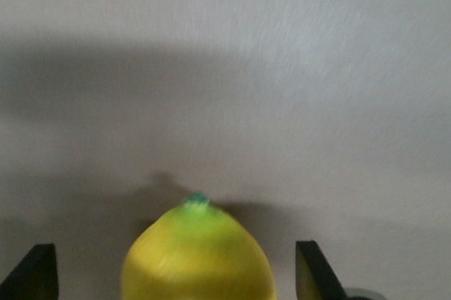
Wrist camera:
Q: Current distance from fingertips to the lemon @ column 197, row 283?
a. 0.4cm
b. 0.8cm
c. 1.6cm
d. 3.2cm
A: d
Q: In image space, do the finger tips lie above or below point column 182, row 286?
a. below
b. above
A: b
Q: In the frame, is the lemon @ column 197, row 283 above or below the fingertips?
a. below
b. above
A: a
